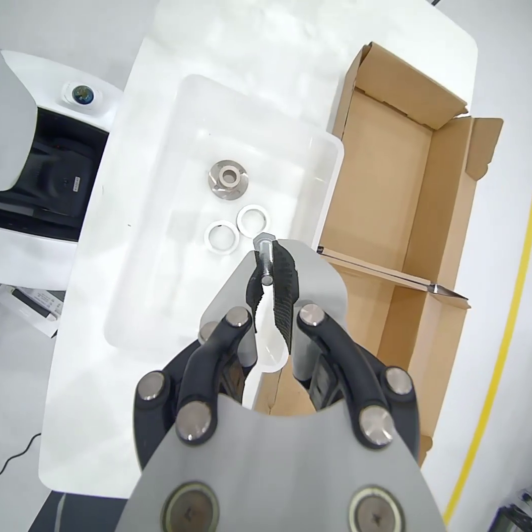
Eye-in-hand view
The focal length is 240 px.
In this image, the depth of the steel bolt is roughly 12.5 centimeters.
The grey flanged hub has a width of 5.5 centimeters.
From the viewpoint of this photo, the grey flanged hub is 34.2 centimeters away.
